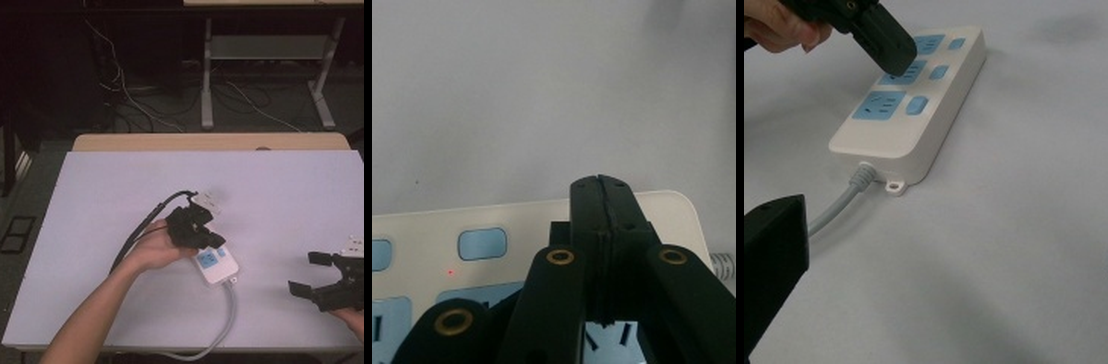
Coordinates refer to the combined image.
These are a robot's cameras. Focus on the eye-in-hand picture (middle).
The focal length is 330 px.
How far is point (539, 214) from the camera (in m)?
0.135
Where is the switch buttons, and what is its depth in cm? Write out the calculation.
Location: (483, 244)
Endpoints: (459, 246), (506, 241)
Apparent size = √((506 - 459)² + (246 - 241)²) = 47 px
True size ≈ 1.8 cm
Distance from the camera = focal length × true size / apparent size = 330 × 1.8 / 47 = 12.6 cm
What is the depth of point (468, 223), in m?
0.130
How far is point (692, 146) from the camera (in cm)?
19.4
